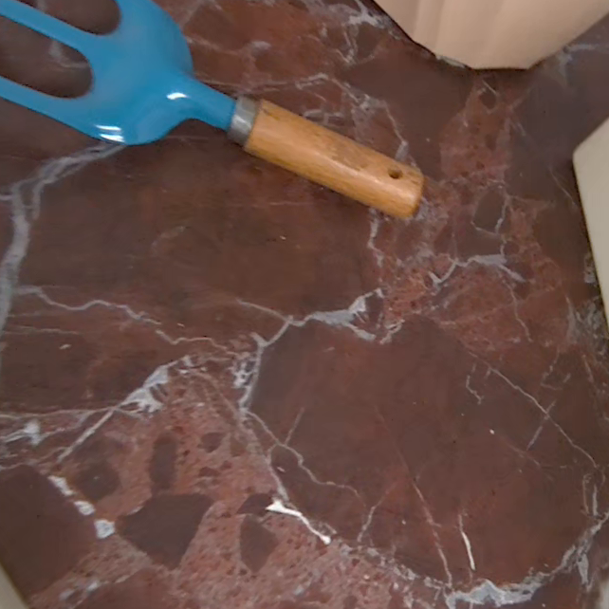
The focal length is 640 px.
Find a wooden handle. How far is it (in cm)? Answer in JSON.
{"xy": [290, 142], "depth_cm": 27.0}
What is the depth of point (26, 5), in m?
0.248
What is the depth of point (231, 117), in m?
0.265
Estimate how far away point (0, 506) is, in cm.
21.2
